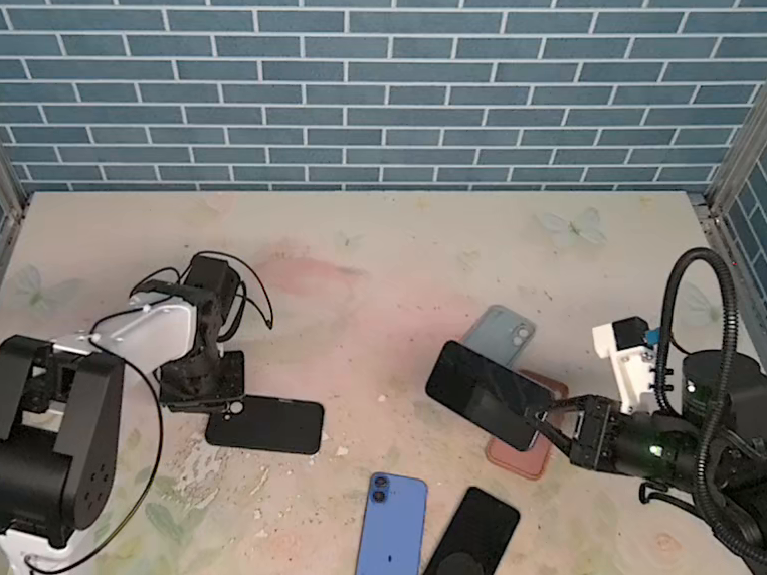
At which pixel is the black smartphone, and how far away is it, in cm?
(474, 541), 86.8 cm
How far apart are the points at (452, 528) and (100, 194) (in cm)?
78.4
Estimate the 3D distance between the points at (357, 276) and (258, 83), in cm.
32.5
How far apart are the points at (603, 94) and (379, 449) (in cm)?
62.4
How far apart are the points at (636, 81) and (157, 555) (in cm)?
92.8
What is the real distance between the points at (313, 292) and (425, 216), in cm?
24.6
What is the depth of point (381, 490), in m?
0.910
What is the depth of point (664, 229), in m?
1.225
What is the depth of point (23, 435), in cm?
53.8
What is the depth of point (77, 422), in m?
0.526
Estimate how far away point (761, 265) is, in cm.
117.2
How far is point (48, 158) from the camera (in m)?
1.220
